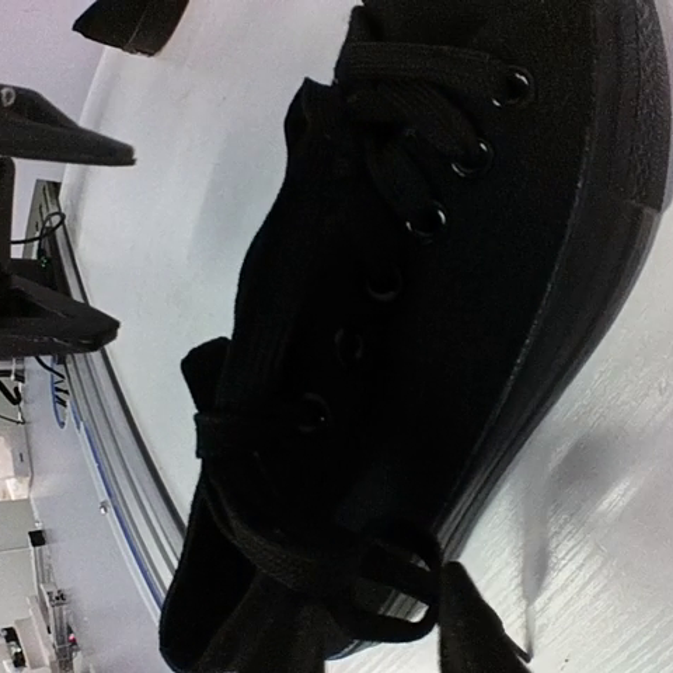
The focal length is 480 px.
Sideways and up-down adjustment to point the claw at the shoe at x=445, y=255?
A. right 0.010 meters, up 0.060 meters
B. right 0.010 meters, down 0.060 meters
A
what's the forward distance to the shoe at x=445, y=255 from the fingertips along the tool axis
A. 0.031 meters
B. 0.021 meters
A
